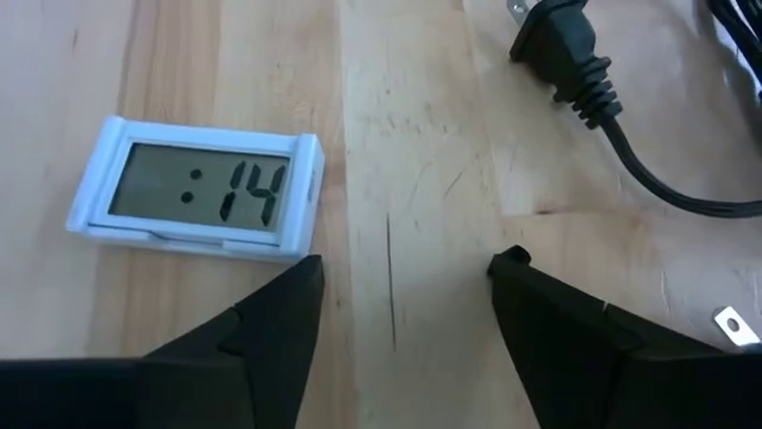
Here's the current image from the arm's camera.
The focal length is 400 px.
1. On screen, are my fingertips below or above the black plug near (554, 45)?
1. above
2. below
2
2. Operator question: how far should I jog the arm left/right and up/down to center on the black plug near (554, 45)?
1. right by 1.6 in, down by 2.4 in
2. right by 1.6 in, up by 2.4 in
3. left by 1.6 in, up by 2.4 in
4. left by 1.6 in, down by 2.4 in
2
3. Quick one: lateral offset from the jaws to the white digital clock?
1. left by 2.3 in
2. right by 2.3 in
1
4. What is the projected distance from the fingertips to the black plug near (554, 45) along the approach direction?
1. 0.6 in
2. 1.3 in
2
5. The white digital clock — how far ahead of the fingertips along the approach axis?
0.3 in
